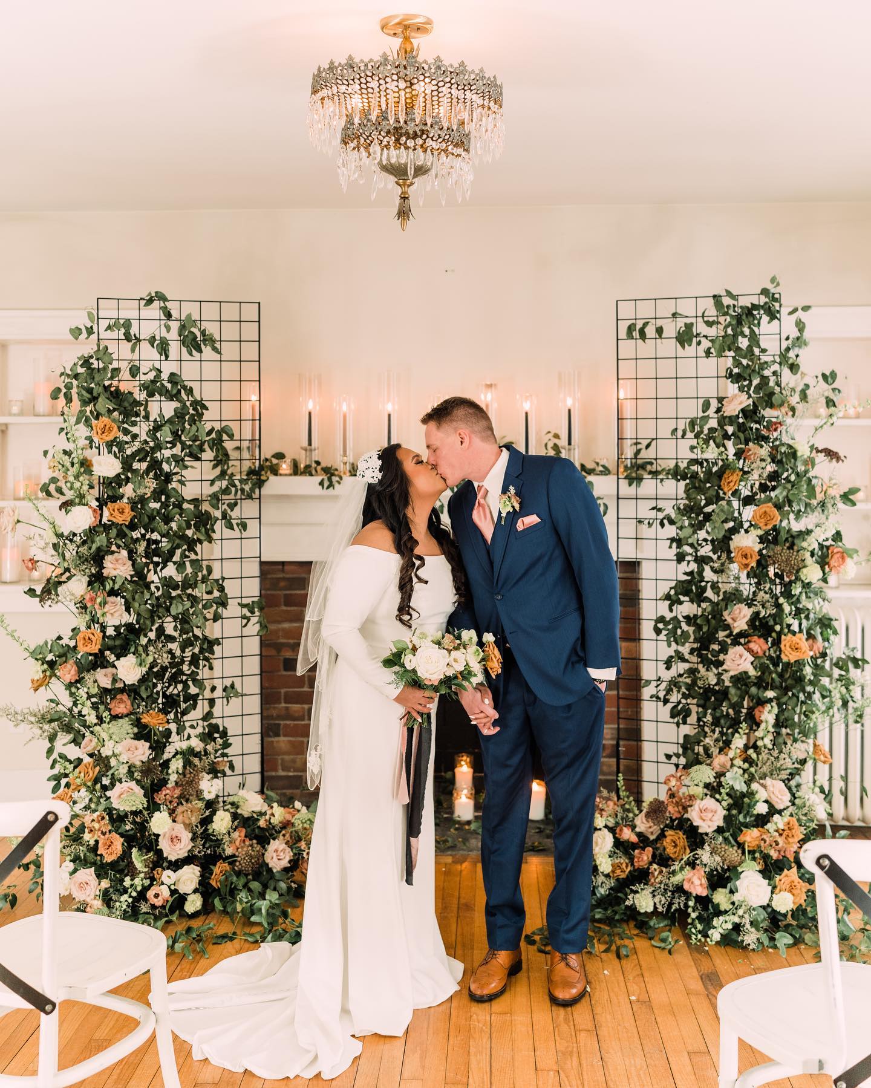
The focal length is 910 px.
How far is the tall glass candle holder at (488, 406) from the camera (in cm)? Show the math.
Opposite edges: (491, 382), (491, 424)
Real size ~ 19.7 cm
Apparent size = 424 - 382 = 42 px
Distance from the camera = focal length * real size / apparent size = 910 * 19.7 / 42 = 426.8 cm
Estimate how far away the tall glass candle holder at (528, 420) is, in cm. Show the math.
Opposite edges: (526, 394), (529, 453)
Real size ~ 27.2 cm
Apparent size = sqrt((529 - 526)**2 + (453 - 394)**2) = 59 px
Distance from the camera = focal length * real size / apparent size = 910 * 27.2 / 59 = 419.5 cm
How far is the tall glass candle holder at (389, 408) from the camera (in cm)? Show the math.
Opposite edges: (388, 371), (388, 445)
Real size ~ 34.5 cm
Apparent size = 445 - 371 = 74 px
Distance from the camera = focal length * real size / apparent size = 910 * 34.5 / 74 = 424.3 cm
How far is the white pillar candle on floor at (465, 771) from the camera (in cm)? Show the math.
Opposite edges: (464, 752), (463, 789)
Real size ~ 17.8 cm
Apparent size = sqrt((464 - 463)**2 + (789 - 752)**2) = 37 px
Distance from the camera = focal length * real size / apparent size = 910 * 17.8 / 37 = 437.8 cm
